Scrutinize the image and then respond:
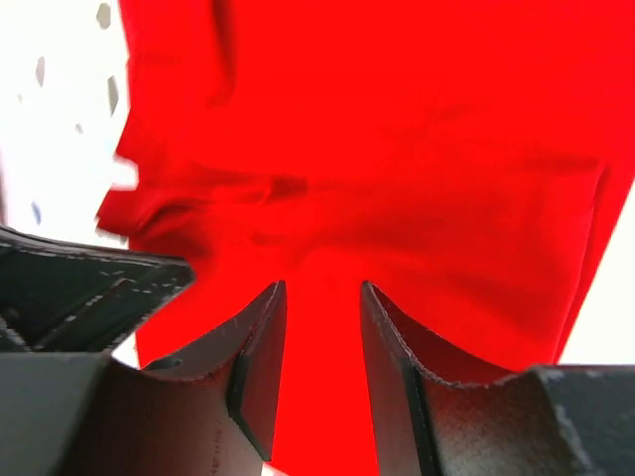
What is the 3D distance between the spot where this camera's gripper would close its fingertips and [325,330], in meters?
0.08

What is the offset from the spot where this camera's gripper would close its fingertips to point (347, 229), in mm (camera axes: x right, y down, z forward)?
(13, -25, 49)

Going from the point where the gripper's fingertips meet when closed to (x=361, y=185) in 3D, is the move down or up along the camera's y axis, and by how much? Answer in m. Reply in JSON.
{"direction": "up", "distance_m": 0.046}

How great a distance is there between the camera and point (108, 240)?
11.45 inches

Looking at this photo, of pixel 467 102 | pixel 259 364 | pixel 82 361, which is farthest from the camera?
pixel 467 102

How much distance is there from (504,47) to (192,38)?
151 mm

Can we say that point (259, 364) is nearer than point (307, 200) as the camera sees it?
Yes

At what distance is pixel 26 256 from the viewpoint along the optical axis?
0.514 ft

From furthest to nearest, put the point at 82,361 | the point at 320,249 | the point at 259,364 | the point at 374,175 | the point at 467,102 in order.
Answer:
the point at 320,249, the point at 374,175, the point at 467,102, the point at 259,364, the point at 82,361

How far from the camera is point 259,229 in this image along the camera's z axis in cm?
22.1

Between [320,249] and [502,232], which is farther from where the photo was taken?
[320,249]

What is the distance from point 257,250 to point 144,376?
0.19 meters

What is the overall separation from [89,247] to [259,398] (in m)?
0.14

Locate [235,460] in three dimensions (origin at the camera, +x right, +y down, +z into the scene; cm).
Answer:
(-1.7, 4.1, 7.3)

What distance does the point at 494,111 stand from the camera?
153mm

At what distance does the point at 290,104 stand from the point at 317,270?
0.282 ft

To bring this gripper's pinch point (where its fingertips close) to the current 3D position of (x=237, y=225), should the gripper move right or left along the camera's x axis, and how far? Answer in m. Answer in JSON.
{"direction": "left", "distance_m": 0.049}

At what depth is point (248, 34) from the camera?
0.19 m

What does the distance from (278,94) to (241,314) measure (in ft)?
0.42

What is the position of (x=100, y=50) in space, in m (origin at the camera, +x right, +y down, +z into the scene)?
(-0.141, -0.122, 0.242)

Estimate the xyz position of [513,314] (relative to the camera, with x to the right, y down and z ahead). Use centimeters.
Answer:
(8.3, 3.1, 17.0)

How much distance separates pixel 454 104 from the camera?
15.9 cm

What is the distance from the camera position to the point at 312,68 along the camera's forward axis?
18.1 centimetres

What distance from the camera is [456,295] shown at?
181 millimetres

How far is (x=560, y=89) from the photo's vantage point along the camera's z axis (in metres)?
0.14

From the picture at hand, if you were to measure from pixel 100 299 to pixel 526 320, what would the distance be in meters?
0.19
